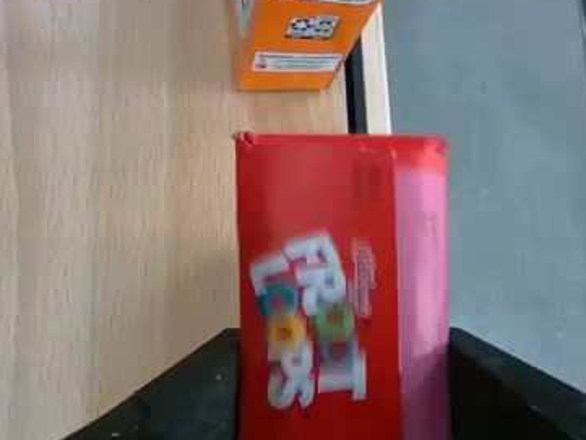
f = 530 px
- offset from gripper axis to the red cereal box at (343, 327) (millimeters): left: 4, then up: 13
